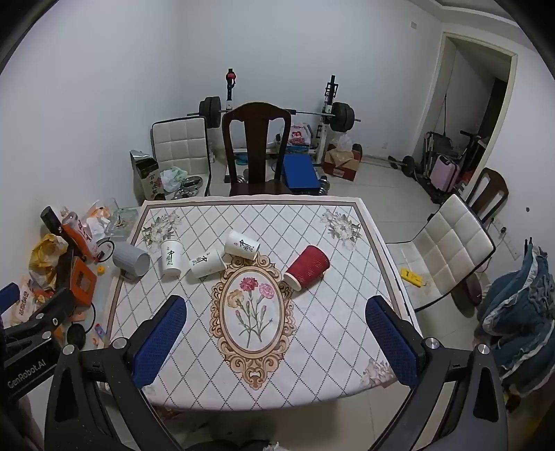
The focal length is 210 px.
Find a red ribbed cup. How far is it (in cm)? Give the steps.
Position in the image: (307, 267)
Opposite edges: (291, 288), (323, 252)
Span in pixels = sqrt((323 - 291)^2 + (288 - 252)^2) = 48 px
Physical span: about 12.8 cm
Depth = focal length * physical span / span in pixels = 210 * 12.8 / 48 = 56.0 cm
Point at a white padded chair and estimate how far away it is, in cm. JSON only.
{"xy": [447, 249], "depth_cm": 86.6}
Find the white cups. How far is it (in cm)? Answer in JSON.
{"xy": [171, 258], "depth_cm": 54.3}
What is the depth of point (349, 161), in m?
2.104
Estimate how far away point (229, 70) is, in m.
1.514
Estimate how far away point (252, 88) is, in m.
1.825
